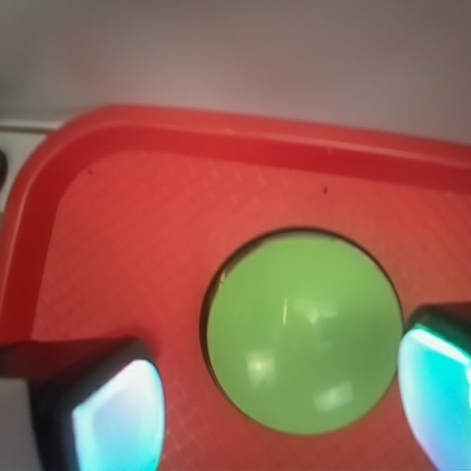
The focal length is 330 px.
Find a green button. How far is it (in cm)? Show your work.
Location: (305, 323)
Edge pixels: (288, 432), (319, 232)
Apparent size = sqrt((319 - 288)^2 + (432 - 232)^2) = 202 px
True size ≈ 7.2 cm
Distance from the camera = focal length * true size / apparent size = 330 * 7.2 / 202 = 11.8 cm
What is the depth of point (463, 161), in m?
0.15
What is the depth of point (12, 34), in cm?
11.9
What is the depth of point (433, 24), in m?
0.10
